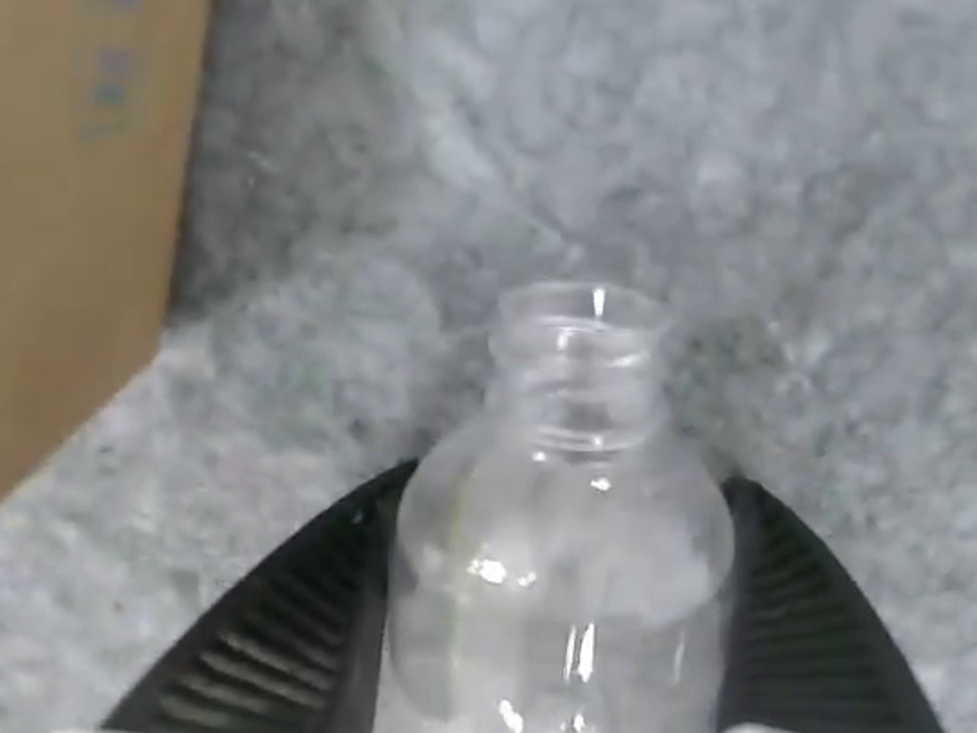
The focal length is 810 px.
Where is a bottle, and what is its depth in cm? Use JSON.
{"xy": [564, 544], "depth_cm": 11.4}
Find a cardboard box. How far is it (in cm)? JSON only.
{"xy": [65, 35], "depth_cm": 7.9}
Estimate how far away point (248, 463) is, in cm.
13.0
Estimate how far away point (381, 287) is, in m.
0.121
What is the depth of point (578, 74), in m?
0.110
